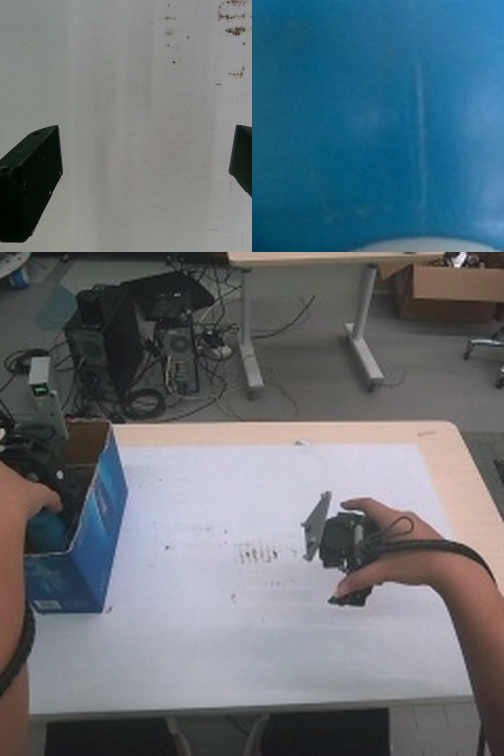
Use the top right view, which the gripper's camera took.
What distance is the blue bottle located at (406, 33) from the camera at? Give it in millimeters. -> Maybe 64mm.
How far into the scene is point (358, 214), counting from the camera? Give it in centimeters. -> Depth: 6.4cm.
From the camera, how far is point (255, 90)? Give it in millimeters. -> The camera is 67mm from point (255, 90).
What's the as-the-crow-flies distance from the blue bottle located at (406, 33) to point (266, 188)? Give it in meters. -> That's roughly 0.027m.
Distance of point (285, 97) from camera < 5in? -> yes
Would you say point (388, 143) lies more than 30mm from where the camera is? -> yes
